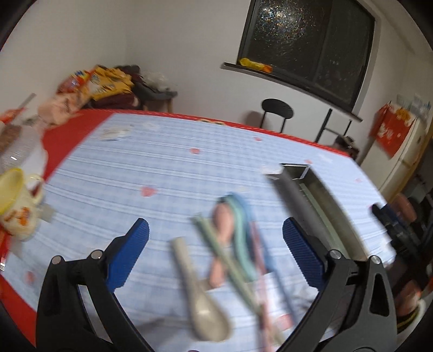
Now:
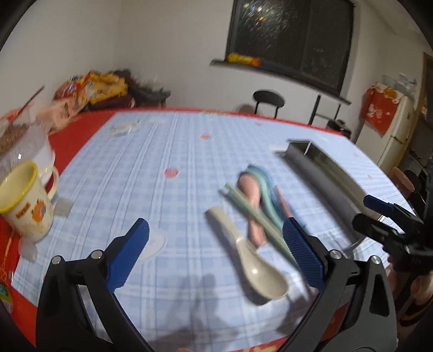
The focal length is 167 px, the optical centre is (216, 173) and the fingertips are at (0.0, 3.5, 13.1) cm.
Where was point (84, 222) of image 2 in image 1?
[63, 231]
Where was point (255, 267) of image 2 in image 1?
[204, 306]
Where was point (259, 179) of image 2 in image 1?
[235, 211]
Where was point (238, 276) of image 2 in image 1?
[187, 311]
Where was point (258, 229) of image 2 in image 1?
[220, 266]
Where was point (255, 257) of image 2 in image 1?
[204, 296]
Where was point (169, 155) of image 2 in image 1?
[152, 169]
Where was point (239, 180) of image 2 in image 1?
[214, 209]
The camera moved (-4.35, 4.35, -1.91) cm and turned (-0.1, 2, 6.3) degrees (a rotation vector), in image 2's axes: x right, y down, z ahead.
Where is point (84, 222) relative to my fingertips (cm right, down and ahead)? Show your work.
In image 1: (63, 231)
Lens distortion: too large to triangulate
Estimated depth ≈ 17.2 cm
Right of the camera ≈ -18.5 cm
Down from the camera ≈ 6.9 cm
Offset = (right, down, depth) − fingertips = (-18.5, 6.9, 17.2) − (0.0, 3.5, 13.1) = (-18.5, 3.4, 4.1) cm
Between the fingers? no
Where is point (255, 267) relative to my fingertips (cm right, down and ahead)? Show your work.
In image 1: (204, 306)
Lens distortion: too large to triangulate
Estimated depth ≈ 16.5 cm
Right of the camera ≈ 4.4 cm
Down from the camera ≈ 10.6 cm
Offset = (right, down, depth) − fingertips = (4.4, 10.6, 16.5) − (0.0, 3.5, 13.1) = (4.4, 7.1, 3.4) cm
Between the fingers? no
